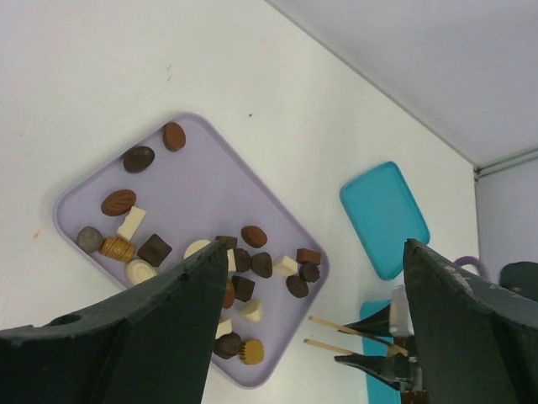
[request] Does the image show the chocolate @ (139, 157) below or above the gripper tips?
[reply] Above
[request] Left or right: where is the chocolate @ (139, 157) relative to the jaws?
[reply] Left
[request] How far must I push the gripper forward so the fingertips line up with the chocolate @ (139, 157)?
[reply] Approximately 21 centimetres
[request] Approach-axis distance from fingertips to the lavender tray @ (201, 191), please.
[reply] Approximately 22 centimetres
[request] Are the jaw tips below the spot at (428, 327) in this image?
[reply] No
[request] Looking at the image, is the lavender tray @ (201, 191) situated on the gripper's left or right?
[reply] Left
